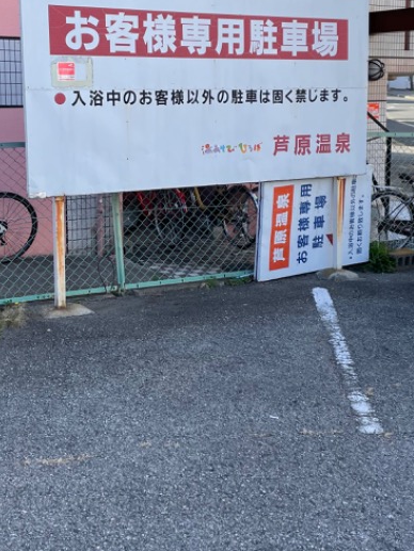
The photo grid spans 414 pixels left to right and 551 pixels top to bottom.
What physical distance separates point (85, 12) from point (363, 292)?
333cm

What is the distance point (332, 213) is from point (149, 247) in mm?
1925

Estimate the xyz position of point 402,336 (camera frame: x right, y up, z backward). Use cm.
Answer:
(142, -43, -574)

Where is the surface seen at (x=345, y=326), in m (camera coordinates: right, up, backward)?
(1.03, -0.38, -5.91)

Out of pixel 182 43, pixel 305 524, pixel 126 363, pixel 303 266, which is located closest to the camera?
pixel 305 524

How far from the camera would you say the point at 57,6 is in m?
5.50

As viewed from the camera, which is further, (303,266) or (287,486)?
(303,266)

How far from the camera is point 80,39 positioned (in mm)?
5647

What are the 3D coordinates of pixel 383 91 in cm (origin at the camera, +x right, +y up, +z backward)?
(275, 287, -1196)

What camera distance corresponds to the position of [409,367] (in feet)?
16.8

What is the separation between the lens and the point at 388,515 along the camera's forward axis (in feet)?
11.1

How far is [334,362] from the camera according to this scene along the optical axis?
204 inches

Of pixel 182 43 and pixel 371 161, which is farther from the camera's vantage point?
pixel 371 161

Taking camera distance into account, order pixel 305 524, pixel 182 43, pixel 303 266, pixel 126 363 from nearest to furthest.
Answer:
1. pixel 305 524
2. pixel 126 363
3. pixel 182 43
4. pixel 303 266

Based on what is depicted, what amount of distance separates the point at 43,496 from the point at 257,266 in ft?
12.8

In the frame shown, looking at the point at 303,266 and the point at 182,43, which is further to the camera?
the point at 303,266

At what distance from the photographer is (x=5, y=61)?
740 centimetres

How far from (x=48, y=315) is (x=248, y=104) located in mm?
2393

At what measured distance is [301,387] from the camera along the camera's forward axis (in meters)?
4.77

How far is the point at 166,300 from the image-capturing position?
6.64 m

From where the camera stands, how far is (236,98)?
21.2 feet

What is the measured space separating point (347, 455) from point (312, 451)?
17 cm

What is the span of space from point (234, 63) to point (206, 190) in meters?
2.16
